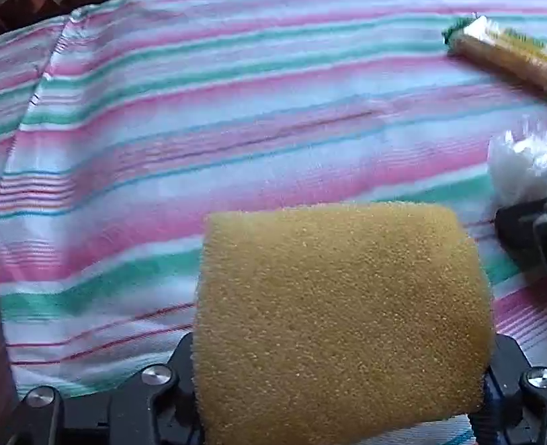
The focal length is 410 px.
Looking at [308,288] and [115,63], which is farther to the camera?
[115,63]

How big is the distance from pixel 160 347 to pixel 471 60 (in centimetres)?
27.2

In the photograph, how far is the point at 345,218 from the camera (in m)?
0.099

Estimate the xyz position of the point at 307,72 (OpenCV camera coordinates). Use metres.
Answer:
(0.020, -0.094, 0.247)

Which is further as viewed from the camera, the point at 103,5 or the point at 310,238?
the point at 103,5

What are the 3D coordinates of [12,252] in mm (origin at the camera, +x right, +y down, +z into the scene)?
(-127, 17, 170)

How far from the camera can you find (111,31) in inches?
12.29

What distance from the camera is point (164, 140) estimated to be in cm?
20.9

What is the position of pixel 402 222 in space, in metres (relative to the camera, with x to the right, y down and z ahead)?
(0.031, 0.000, 0.097)

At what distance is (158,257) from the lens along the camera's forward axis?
16.2 centimetres

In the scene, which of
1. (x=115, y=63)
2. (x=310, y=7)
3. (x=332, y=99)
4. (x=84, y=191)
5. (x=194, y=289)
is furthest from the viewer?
(x=310, y=7)

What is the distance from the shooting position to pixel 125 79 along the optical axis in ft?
0.830

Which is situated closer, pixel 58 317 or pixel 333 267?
pixel 333 267

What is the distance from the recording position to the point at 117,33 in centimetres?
30.6

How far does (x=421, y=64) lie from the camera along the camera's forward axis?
253mm

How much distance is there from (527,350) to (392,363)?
0.085m

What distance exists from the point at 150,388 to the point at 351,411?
0.041 m

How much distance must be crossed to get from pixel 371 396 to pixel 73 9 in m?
0.471

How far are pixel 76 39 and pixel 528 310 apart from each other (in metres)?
0.383

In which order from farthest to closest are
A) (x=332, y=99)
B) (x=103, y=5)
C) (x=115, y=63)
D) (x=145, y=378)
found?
(x=103, y=5) > (x=115, y=63) > (x=332, y=99) > (x=145, y=378)

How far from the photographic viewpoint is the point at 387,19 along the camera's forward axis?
30.0 centimetres

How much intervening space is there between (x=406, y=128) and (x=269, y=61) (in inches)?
4.12

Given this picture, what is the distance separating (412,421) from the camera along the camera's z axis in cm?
7.4
